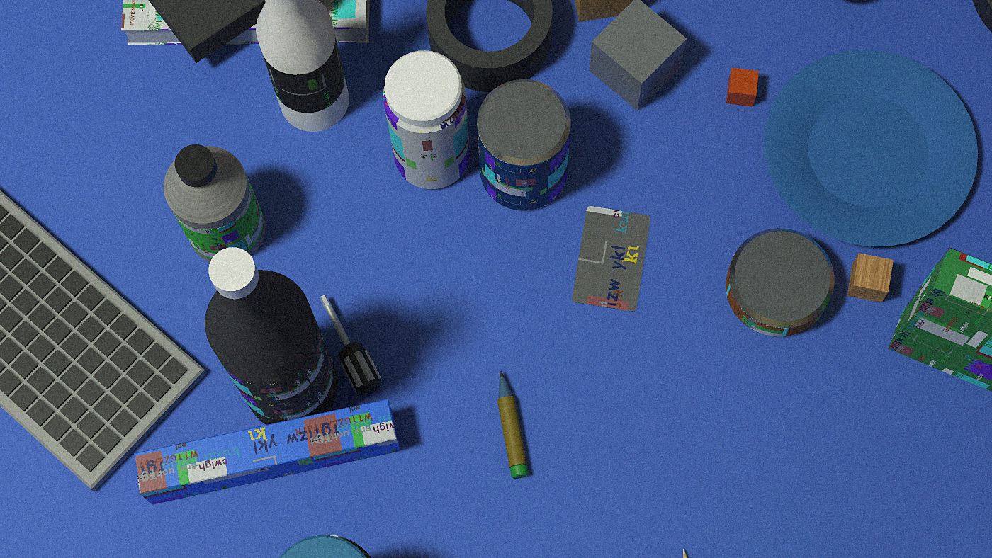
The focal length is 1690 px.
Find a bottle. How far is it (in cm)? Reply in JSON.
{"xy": [268, 340], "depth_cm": 117.1}
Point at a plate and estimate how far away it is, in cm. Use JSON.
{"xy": [870, 148], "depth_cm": 143.5}
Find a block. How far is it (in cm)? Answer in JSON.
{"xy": [742, 87], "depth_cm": 143.3}
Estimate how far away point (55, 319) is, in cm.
138.8
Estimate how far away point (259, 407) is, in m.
1.304
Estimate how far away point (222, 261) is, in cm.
109.7
